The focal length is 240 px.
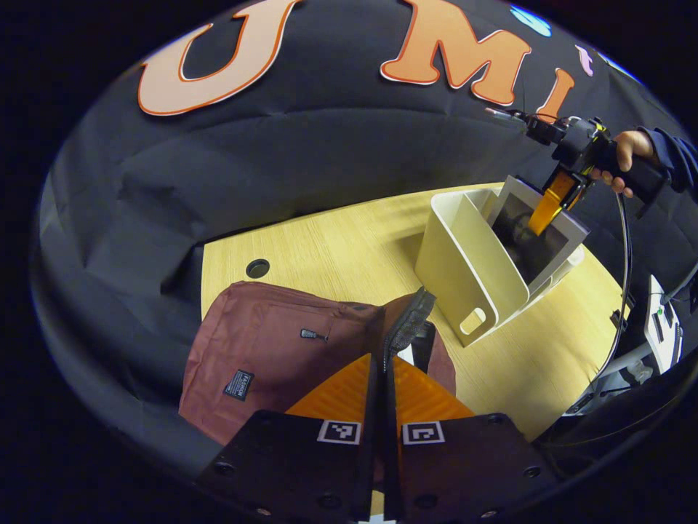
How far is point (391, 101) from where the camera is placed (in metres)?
0.333

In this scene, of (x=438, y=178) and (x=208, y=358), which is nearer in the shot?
(x=208, y=358)

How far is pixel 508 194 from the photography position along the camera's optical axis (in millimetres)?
312

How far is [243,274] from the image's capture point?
1.605 ft

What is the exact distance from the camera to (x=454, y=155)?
530 mm

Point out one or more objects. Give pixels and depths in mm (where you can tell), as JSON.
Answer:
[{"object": "maroon schoolbag", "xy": [261, 349], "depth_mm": 297}, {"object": "cable", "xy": [623, 276]}, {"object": "wooden table", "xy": [348, 247], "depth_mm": 536}, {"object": "bookshelf", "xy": [464, 262], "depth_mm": 314}]

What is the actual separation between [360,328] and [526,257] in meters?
0.307

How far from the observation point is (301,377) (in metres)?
0.280

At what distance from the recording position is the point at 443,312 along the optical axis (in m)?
0.421

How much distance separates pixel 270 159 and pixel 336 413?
44.2 cm

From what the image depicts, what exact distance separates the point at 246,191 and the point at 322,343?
35.8 cm

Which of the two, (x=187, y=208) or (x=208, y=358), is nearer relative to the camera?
(x=208, y=358)

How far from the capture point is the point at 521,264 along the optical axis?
0.323 meters

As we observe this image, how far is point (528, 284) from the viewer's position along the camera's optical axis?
31.4 cm

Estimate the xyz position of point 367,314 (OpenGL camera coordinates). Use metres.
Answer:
(0.027, -0.092, -0.347)

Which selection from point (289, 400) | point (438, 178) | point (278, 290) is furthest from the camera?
point (438, 178)

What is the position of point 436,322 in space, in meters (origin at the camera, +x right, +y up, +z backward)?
(0.167, -0.134, -0.412)

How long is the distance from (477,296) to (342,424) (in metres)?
0.310
